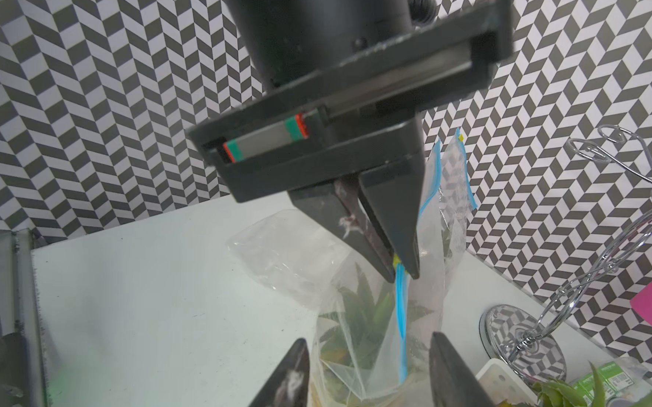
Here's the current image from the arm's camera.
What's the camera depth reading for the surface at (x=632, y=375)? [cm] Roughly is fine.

33 centimetres.

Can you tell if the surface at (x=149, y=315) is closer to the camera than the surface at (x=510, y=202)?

Yes.

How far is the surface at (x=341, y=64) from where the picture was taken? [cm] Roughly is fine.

6 centimetres.

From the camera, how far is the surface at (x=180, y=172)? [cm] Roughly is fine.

58 centimetres.

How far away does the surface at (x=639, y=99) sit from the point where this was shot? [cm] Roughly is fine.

34 centimetres.

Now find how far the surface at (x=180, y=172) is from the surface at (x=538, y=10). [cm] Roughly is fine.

75 centimetres.

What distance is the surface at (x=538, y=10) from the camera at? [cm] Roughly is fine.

40 centimetres.

